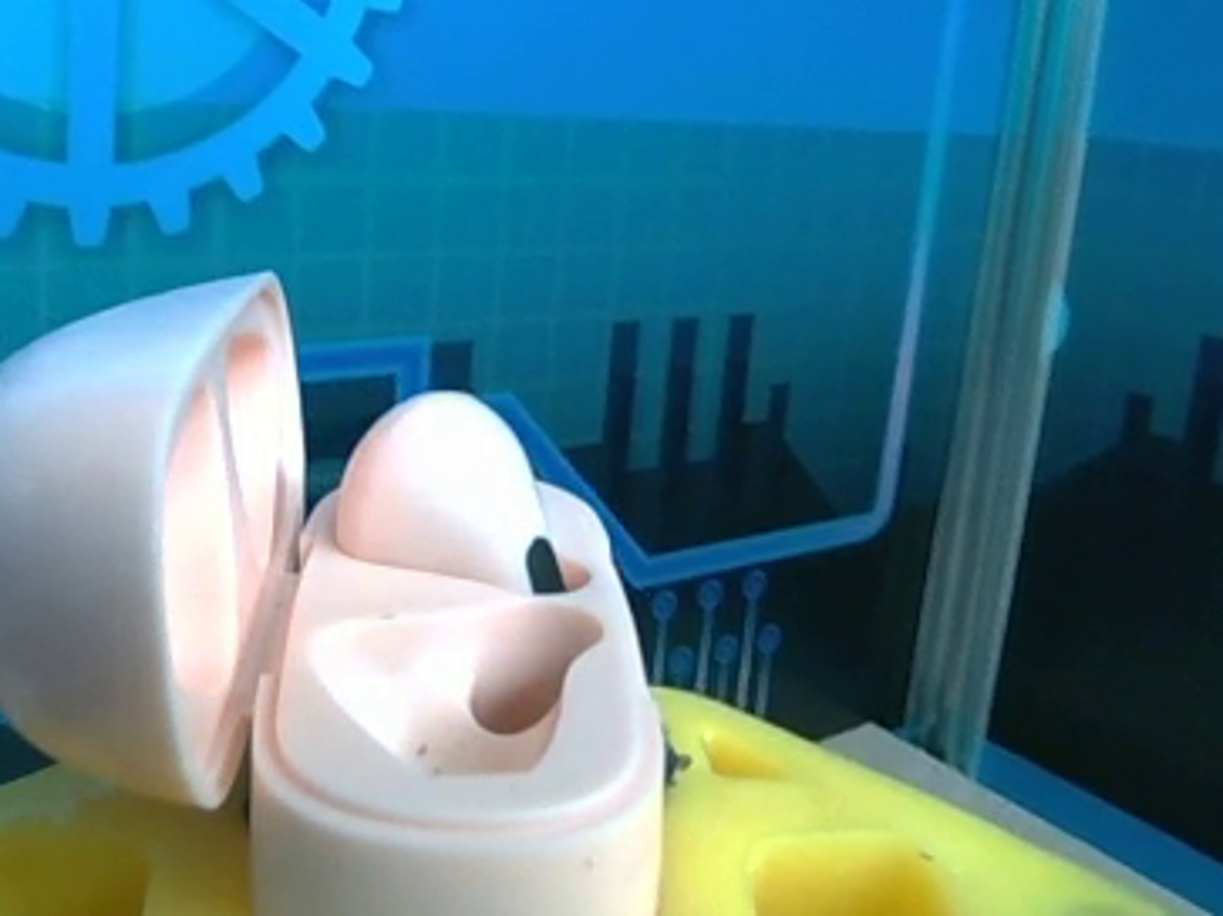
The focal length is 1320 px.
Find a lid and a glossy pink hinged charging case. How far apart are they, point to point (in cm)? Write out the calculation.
Lid: at (116, 489), depth ≈ 6.5 cm
Glossy pink hinged charging case: at (453, 820), depth ≈ 6.1 cm
Gap across the image ≈ 2.2 cm
Depth gap = 6.5 - 6.1 = 0.4 cm
Total distance = √(gap across the image² + depth gap²) = √(2.2² + 0.4²) = 2.2 cm
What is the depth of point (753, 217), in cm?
73.5
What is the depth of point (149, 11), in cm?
52.7
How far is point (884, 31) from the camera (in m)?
0.762
